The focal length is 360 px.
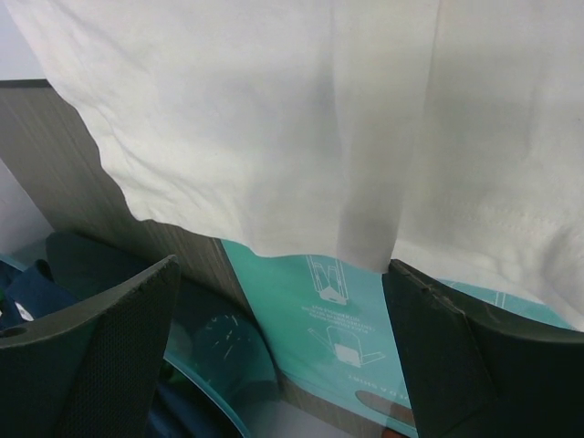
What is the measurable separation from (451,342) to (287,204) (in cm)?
11.9

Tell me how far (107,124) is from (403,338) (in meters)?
0.226

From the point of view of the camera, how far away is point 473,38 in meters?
0.107

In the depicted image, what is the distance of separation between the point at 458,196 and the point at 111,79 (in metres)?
0.192

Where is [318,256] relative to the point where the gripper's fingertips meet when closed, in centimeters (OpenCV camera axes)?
(1.8, 0.3, 6.6)

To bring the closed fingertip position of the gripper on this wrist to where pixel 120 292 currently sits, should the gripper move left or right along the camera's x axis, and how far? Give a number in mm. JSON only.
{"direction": "left", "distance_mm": 47}

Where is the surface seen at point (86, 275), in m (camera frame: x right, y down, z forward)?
(-0.194, 0.051, 0.333)

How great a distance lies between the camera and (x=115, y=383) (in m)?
0.091

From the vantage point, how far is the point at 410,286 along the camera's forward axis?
0.387 ft

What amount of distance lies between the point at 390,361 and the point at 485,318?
0.588 ft

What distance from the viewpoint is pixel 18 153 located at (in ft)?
1.192

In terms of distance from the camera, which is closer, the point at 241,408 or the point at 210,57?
the point at 210,57

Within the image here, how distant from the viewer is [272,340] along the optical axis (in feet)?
1.055

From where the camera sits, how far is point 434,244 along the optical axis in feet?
0.521

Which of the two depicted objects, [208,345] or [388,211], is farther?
[208,345]

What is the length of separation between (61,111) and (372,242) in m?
0.249

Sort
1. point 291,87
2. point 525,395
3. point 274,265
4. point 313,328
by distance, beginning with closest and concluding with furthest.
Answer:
point 525,395, point 291,87, point 274,265, point 313,328

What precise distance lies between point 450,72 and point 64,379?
0.436 feet

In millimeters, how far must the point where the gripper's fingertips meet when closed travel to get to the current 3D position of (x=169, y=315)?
49

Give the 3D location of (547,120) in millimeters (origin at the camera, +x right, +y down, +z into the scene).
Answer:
(78, -31, 109)

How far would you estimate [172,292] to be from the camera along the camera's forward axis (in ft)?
0.447

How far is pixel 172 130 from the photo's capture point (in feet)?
0.663

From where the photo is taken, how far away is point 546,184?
0.119 metres

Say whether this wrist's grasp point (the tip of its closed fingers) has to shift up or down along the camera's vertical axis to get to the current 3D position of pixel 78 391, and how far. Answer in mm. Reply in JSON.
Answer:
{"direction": "down", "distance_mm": 18}

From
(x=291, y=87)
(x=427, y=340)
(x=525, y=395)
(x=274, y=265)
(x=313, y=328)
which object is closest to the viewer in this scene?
(x=525, y=395)

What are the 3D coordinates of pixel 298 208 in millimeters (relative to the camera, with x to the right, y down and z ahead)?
(3, -7, 192)
